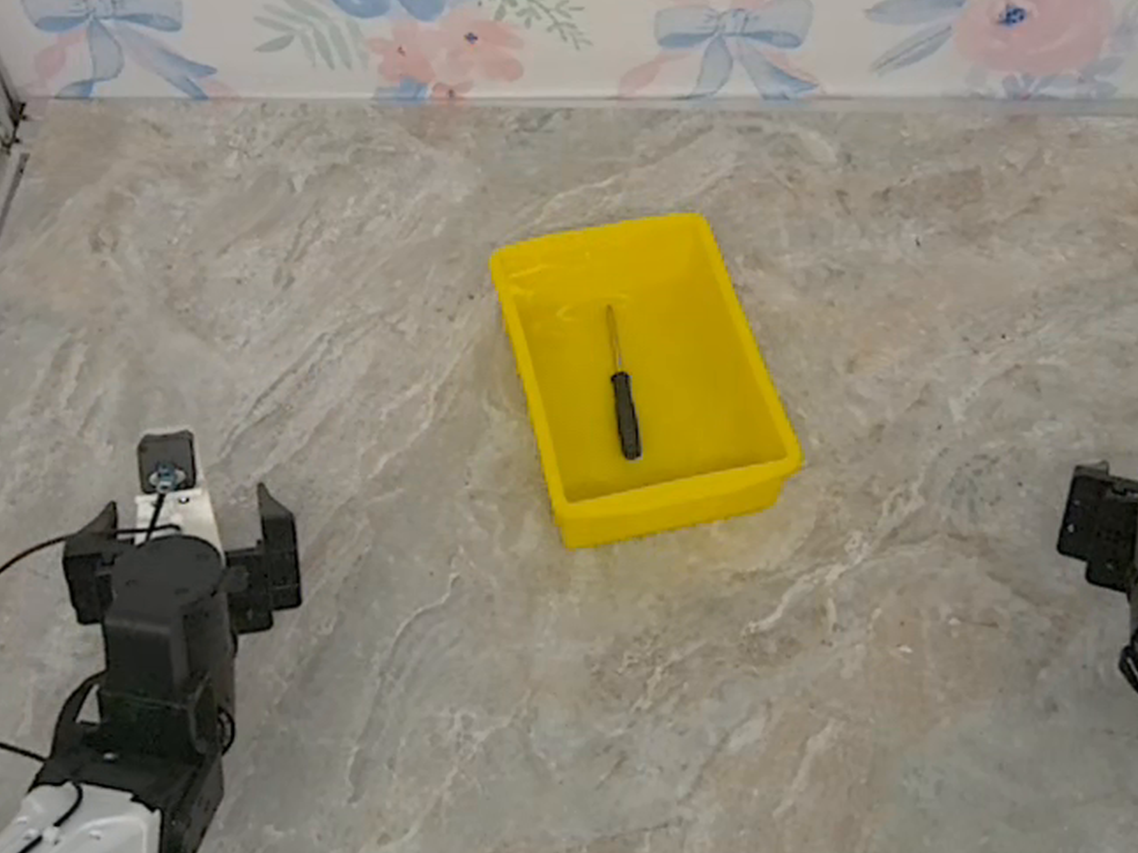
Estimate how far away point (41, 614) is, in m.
0.918
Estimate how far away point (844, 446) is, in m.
1.006
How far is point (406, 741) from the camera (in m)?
0.868
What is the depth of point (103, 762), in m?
0.666
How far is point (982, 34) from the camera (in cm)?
119.8
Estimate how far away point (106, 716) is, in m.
0.683
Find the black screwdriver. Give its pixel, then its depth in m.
(622, 381), 1.026 m
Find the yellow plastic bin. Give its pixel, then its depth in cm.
(719, 439), 98.8 cm
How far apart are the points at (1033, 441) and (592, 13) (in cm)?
51.9
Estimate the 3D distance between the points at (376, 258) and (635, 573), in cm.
35.5
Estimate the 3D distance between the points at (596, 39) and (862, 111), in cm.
25.8
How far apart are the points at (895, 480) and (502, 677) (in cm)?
32.8
